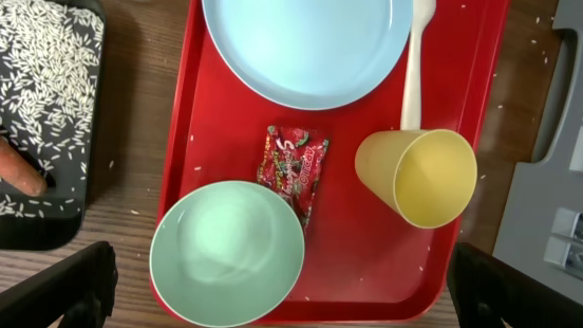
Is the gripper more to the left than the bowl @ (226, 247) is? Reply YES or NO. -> NO
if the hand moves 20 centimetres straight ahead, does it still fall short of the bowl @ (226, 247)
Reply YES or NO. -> NO
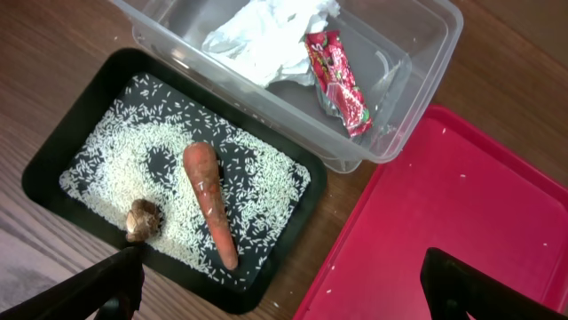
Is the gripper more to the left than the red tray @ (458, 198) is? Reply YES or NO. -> YES
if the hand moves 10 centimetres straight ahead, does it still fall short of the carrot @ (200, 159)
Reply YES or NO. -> YES
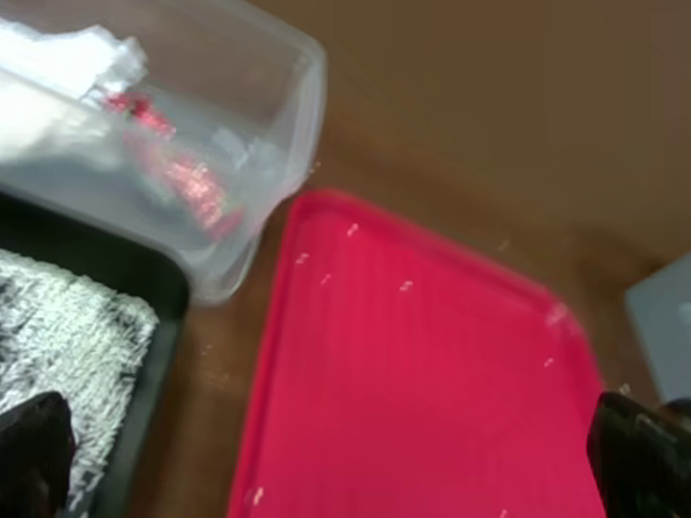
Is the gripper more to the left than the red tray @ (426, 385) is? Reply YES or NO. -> YES
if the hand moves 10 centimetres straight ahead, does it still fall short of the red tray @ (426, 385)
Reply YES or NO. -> YES
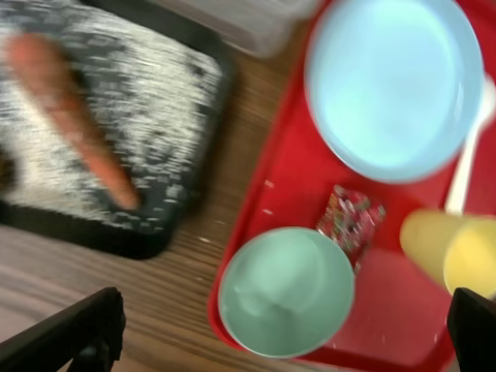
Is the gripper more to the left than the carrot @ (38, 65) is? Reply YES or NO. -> NO
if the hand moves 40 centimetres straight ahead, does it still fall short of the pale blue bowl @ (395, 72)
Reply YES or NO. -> NO
